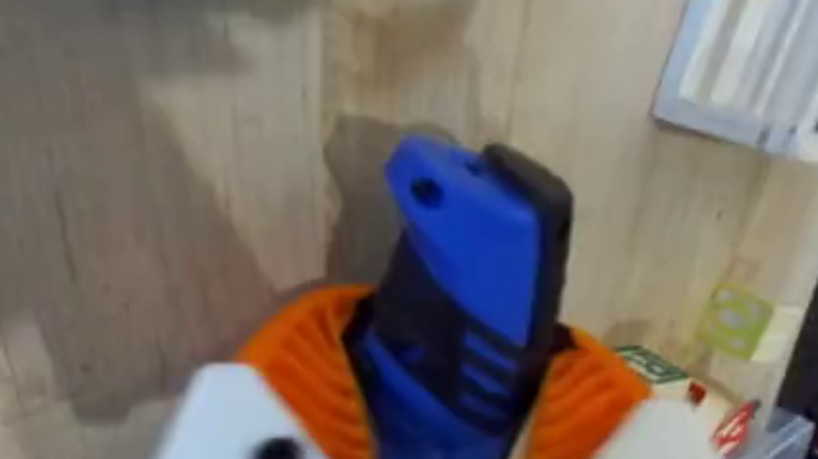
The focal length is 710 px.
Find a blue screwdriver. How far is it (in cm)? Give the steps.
Position in the image: (460, 323)
Edge pixels: (350, 329), (551, 353)
Size in pixels = √((551 - 350)² + (353 - 329)²) = 202 px
Real size ≈ 5.2 cm
Distance = focal length × real size / size in pixels = 710 × 5.2 / 202 = 18.3 cm
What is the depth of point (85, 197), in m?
0.15
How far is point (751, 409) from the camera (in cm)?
34.5
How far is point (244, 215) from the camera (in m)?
0.17
